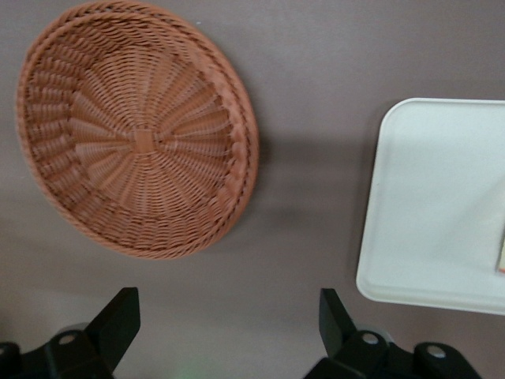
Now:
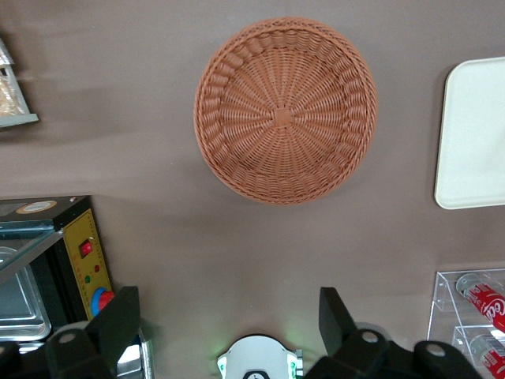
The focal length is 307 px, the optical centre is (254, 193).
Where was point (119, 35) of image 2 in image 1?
out of view
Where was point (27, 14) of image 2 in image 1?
out of view
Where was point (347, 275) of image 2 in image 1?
[238, 351]
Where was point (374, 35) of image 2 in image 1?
[278, 41]
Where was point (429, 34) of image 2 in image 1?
[360, 50]
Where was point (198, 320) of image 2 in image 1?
hidden
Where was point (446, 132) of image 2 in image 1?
[379, 194]
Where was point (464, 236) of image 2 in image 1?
[397, 336]
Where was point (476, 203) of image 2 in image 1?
[416, 297]
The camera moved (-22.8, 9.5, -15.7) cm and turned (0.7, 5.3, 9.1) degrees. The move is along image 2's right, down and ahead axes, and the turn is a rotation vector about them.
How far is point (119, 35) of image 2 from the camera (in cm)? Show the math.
In image 1: out of view, so can't triangulate
Estimated depth ≈ 50.1 cm
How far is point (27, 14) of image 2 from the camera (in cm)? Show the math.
In image 1: out of view, so can't triangulate
Estimated depth ≈ 49.3 cm
